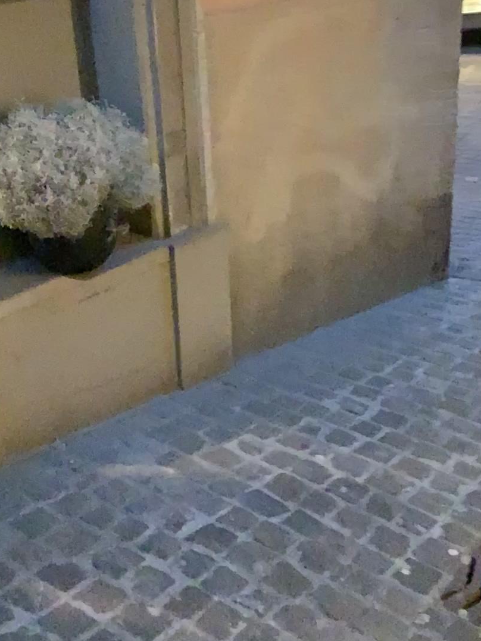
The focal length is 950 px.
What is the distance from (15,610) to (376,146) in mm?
2244

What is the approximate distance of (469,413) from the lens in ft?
9.97

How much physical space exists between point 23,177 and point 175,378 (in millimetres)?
905

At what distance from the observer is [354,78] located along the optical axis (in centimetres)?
337

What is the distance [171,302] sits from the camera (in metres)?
2.94

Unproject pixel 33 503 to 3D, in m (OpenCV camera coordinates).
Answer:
(-0.52, 0.46, 2.42)

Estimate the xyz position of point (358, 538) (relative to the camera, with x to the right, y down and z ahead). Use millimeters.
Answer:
(297, 546, 2391)

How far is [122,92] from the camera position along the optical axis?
2775 mm

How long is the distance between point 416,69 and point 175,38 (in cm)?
135

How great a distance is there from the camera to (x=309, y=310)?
140 inches

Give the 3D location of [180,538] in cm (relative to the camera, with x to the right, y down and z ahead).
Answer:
(-15, 53, 233)

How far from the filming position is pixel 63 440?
271cm

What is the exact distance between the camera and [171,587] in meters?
2.16

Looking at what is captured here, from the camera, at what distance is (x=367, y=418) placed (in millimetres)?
2976

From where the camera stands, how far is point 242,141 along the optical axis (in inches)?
118
